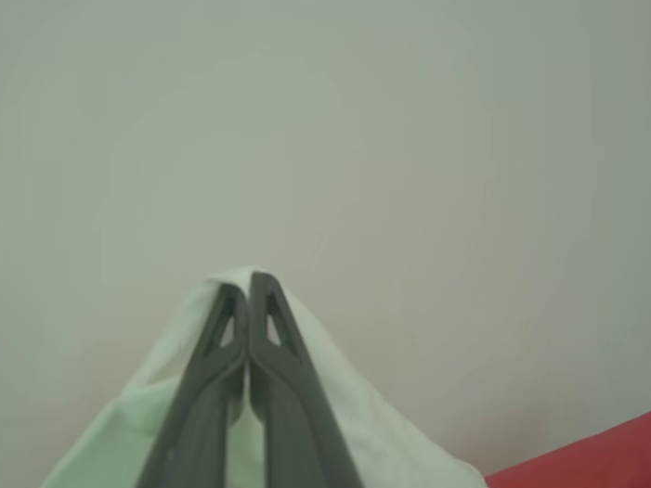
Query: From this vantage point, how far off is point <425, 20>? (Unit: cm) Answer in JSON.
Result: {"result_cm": 32.1}
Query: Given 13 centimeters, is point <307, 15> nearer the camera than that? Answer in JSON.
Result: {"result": false}
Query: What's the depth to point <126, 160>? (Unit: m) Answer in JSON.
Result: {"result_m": 0.195}
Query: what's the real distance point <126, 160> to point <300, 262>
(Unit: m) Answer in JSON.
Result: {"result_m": 0.127}
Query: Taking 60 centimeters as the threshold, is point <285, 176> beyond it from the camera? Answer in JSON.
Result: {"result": false}
